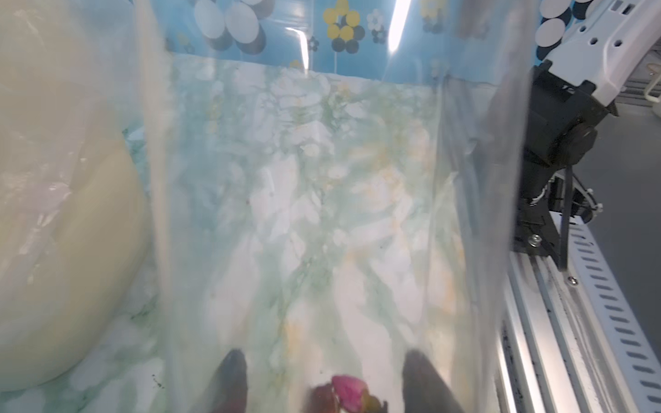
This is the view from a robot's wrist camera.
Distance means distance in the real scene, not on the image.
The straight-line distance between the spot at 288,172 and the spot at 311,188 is 3.8 cm.
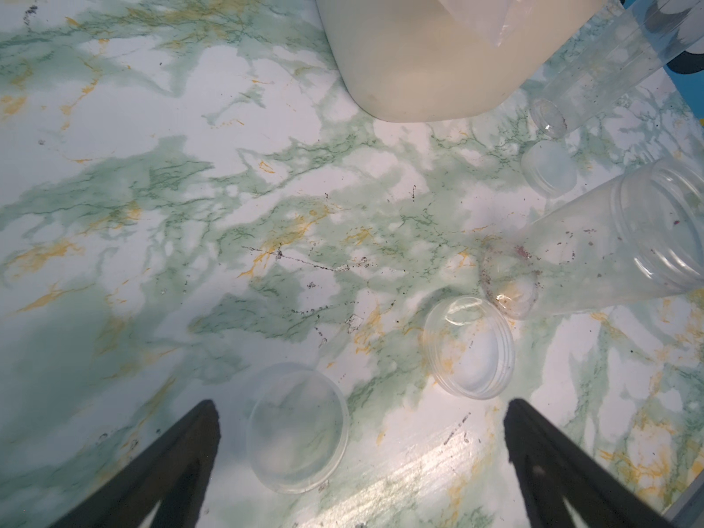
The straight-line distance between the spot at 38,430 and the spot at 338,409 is 14.4 cm.
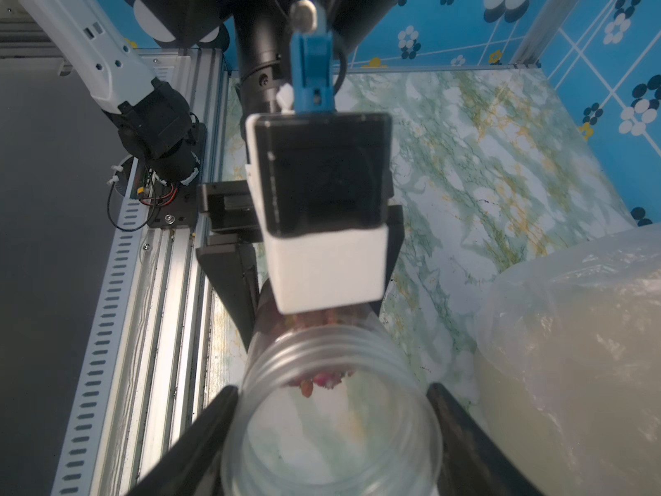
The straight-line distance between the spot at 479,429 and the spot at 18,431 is 47.6 cm.
